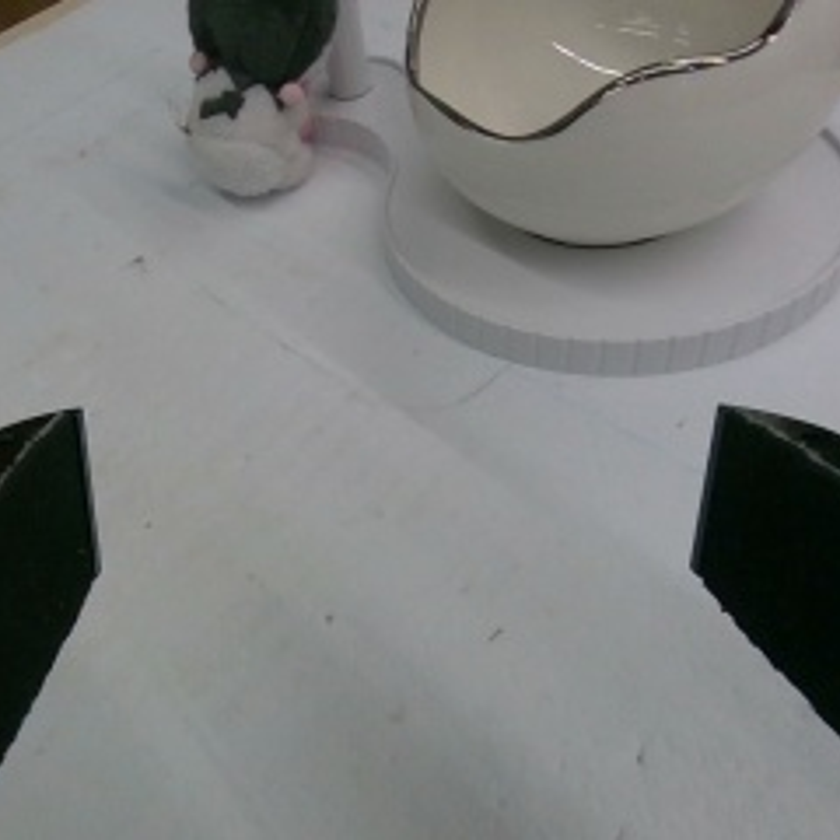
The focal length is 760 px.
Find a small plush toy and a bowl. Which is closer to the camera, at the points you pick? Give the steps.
Small plush toy: pixel (260, 40), depth ≈ 29.6 cm
Bowl: pixel (617, 113), depth ≈ 19.6 cm
Compare the depths: 19.6 < 29.6
Closer: bowl
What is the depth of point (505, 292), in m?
0.256
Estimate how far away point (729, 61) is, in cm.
18.7
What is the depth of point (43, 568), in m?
0.087
